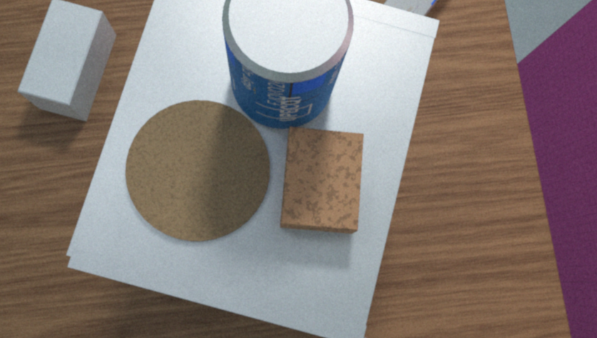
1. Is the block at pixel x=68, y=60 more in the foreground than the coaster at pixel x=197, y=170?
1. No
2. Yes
1
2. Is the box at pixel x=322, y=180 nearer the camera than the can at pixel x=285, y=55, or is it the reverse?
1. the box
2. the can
2
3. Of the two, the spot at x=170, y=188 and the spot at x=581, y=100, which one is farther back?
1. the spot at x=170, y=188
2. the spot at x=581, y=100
2
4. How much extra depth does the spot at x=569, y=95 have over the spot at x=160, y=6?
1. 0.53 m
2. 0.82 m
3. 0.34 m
2
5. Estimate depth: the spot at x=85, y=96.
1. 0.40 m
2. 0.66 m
2
